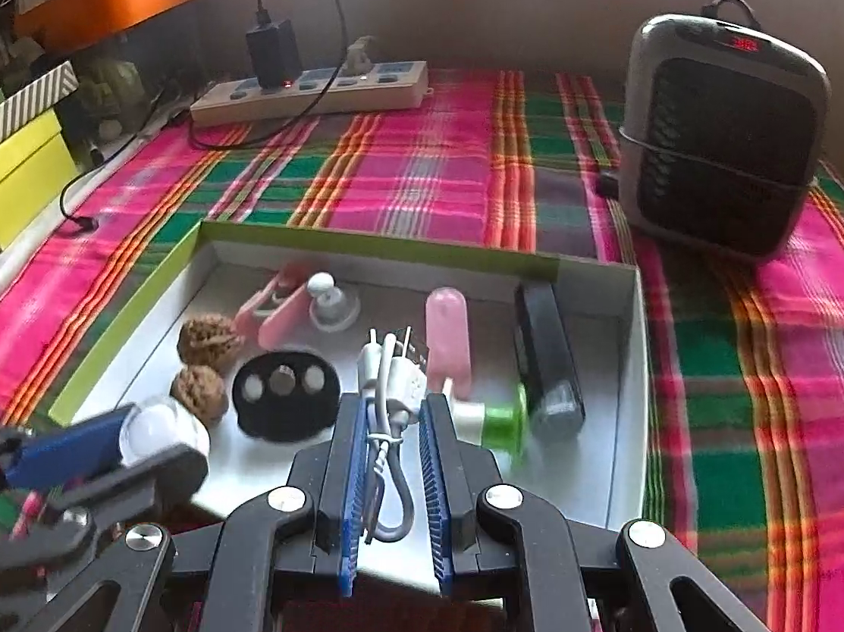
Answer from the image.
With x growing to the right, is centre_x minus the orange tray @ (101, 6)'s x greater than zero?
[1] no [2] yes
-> [2] yes
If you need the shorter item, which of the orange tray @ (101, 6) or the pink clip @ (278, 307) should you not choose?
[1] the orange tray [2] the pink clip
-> [1] the orange tray
